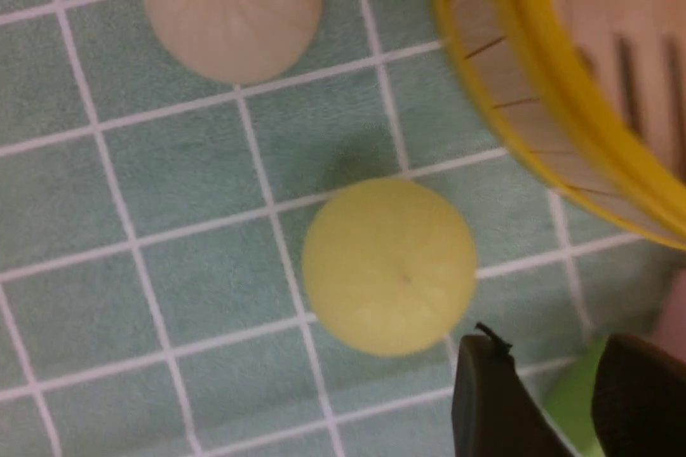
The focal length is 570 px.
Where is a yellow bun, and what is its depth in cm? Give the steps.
Position in the image: (389, 249)
Opposite edges: (376, 180), (403, 353)
Span in the image = √((403 − 376)² + (353 − 180)²) = 175 px
Actual span ≈ 5.5 cm
Depth = focal length × actual span / span in the image = 570 × 5.5 / 175 = 17.9 cm
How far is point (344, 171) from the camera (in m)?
0.204
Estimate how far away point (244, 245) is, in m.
0.205
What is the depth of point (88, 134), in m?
0.197
